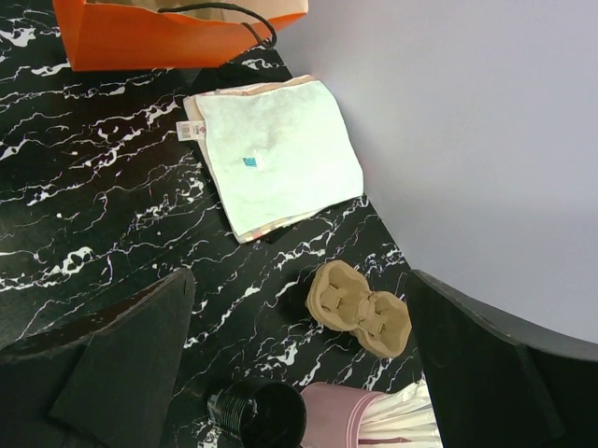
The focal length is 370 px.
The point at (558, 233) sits 570 mm from the camera.
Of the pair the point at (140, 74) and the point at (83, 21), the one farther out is the point at (140, 74).
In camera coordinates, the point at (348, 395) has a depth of 533 mm.
